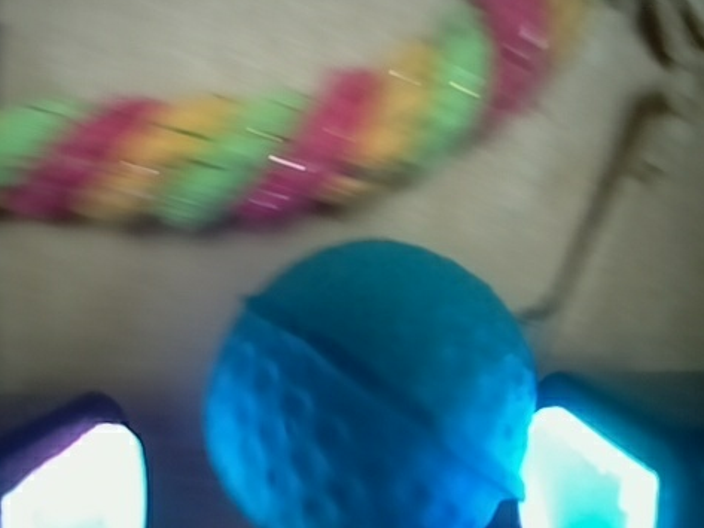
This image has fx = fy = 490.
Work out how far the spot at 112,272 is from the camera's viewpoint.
I'd estimate 7.2 centimeters.
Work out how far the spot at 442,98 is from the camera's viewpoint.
I'd estimate 6.5 centimeters.
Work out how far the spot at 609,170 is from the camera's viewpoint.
I'd estimate 7.9 centimeters.
